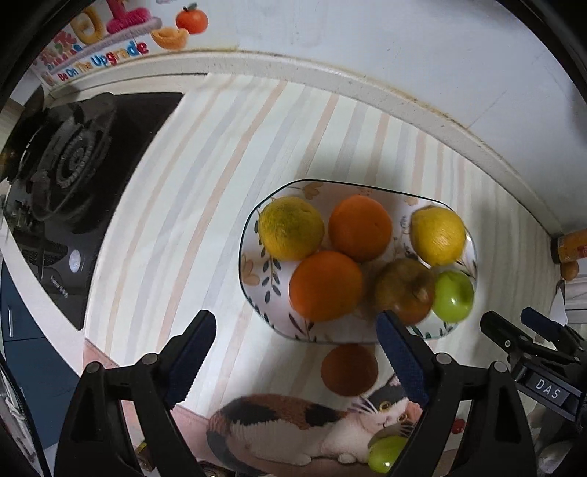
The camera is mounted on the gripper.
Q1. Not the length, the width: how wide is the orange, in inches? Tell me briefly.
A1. Looks like 2.4 in.

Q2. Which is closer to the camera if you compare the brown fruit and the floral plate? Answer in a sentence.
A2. The brown fruit is in front.

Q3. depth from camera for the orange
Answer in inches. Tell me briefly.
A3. Somewhere near 6.6 in.

